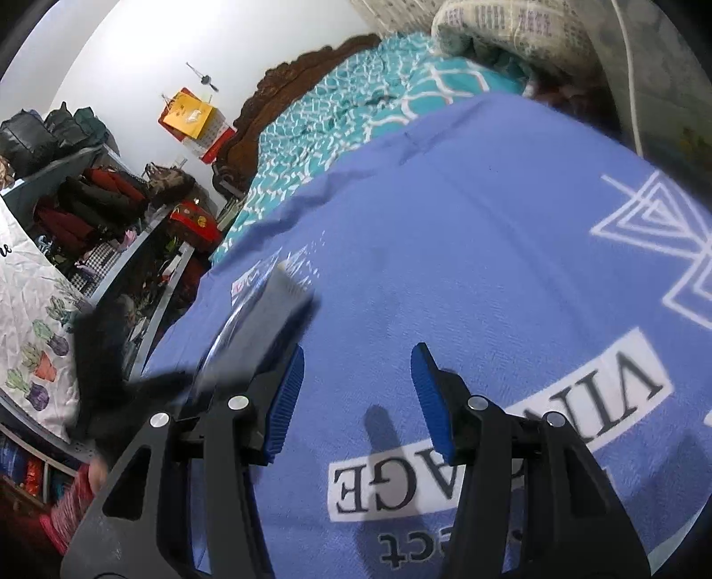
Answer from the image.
**Question:** Point to a blue blanket, then give the depth in inches.
**Answer:** (445, 222), 7.8 inches

**Question:** For this image, is the camera closer to the teal patterned spread at (356, 103) or not, when compared with the spot at pixel (362, 254)?
**Answer:** No.

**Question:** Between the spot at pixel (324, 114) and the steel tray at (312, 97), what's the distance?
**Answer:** This image doesn't seem to have a steel tray in it.

